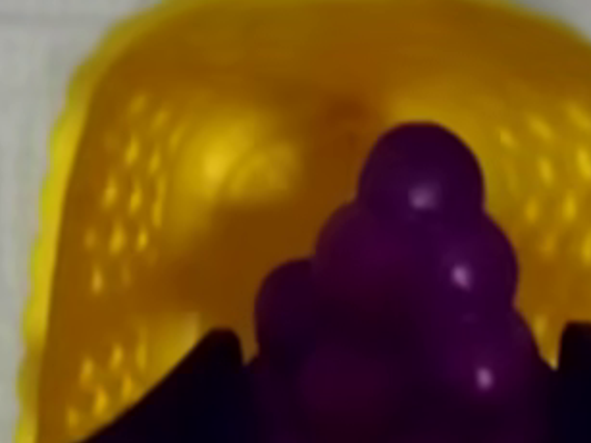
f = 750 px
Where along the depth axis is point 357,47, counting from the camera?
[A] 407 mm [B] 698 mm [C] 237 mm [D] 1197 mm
C
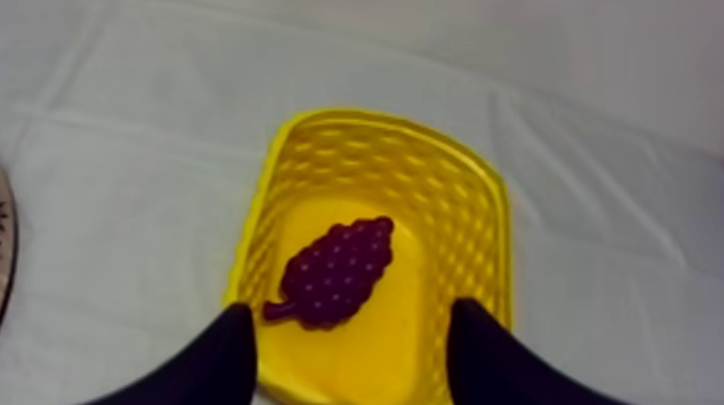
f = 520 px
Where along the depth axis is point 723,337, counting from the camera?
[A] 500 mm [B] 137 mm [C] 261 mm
A
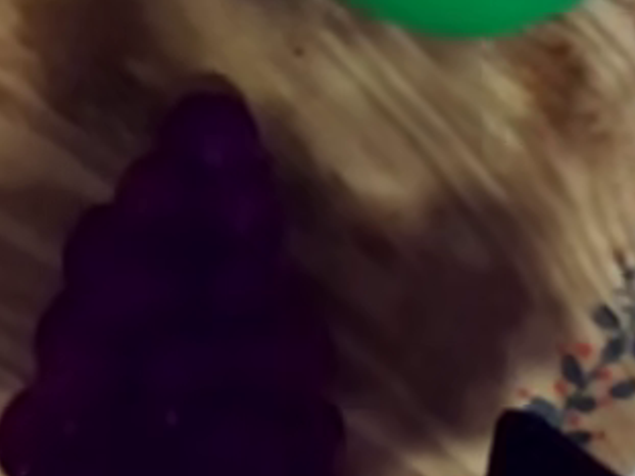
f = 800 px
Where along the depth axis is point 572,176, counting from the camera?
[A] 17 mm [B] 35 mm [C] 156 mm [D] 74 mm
C
